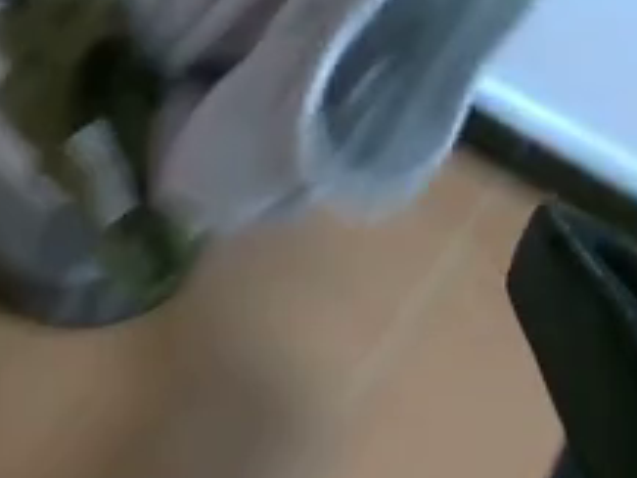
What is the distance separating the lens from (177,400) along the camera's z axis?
0.975 meters

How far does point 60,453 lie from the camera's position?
2.920 feet

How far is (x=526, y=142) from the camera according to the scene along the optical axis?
1.369m

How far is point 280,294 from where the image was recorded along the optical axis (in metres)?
1.107

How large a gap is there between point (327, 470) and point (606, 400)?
83.9cm

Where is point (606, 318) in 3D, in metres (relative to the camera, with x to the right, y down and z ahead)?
(0.051, 0.015, 0.190)

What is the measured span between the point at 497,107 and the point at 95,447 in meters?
0.740

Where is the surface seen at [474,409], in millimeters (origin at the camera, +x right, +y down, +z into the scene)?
(165, 189, 1122)

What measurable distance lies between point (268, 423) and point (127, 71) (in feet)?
1.732

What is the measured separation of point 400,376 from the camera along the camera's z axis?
1.108m

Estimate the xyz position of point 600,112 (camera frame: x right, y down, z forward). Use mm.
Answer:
(343, -160, 1336)

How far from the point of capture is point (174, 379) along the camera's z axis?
3.237 feet

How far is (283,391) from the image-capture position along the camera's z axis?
1.033 meters

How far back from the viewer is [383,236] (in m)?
1.225

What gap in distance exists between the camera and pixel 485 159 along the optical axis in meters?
1.384
